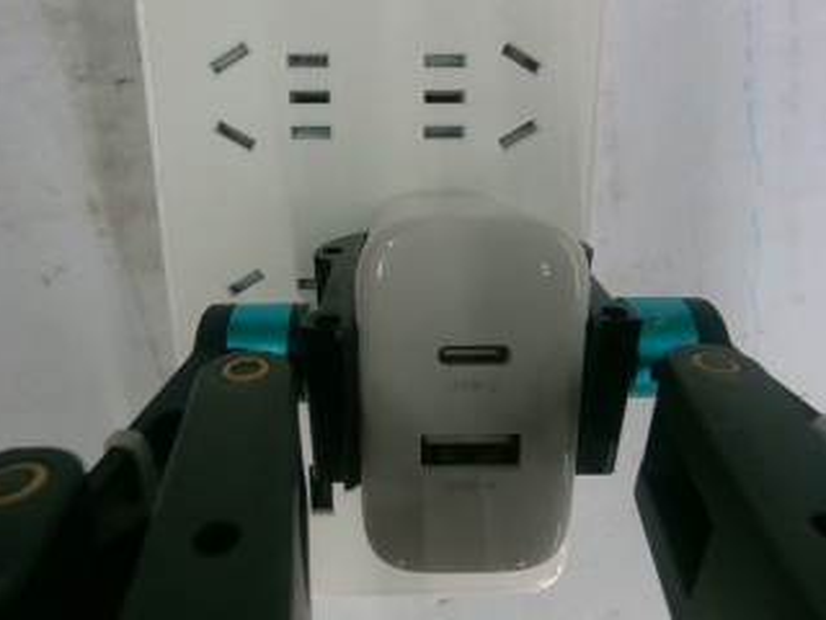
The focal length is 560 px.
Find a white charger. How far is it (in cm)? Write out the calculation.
Position in the image: (473, 272)
Opposite edges: (360, 383), (579, 383)
Size in pixels = 579 - 360 = 219 px
Actual size ≈ 3.4 cm
Depth = focal length × actual size / size in pixels = 560 × 3.4 / 219 = 8.7 cm
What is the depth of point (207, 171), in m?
0.11
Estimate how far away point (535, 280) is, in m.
0.08
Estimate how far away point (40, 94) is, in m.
0.13
